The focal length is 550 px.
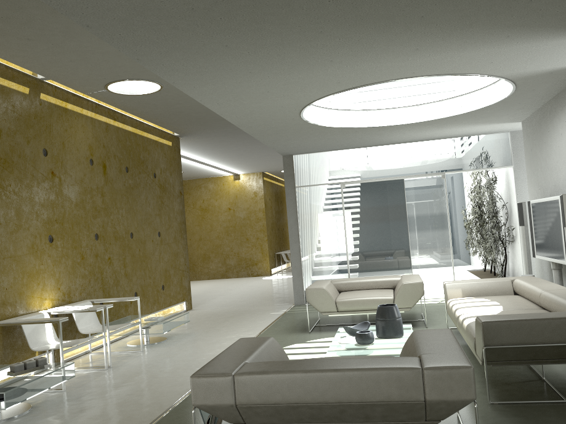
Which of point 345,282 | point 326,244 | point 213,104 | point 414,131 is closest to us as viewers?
point 213,104

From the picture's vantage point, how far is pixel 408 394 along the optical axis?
2716 millimetres

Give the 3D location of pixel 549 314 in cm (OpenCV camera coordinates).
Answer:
(186, 72, 381)

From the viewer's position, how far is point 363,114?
301 inches

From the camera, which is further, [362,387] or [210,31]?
[210,31]

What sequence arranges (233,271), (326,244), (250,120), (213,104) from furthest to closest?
(233,271)
(326,244)
(250,120)
(213,104)

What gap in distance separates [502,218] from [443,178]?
75.6 inches

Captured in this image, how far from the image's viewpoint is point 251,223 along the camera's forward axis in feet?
56.8

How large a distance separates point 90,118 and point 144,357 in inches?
129

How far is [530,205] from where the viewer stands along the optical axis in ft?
24.1

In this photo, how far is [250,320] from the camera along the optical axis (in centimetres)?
844

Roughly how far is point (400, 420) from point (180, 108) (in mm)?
6358

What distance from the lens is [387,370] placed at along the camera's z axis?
2.74 m

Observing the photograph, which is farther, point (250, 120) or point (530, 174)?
point (530, 174)

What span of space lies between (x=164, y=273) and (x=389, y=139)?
14.4ft

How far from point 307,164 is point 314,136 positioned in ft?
5.37

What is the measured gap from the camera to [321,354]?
5.73 metres

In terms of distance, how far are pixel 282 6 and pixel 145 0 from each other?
0.83 m

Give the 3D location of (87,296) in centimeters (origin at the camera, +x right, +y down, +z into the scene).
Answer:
(-247, 108, 692)

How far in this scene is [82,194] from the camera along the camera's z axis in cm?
702

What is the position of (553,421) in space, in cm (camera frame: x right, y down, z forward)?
(167, 130, 336)

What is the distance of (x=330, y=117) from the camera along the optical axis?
24.3 feet

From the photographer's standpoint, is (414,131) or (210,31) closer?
(210,31)
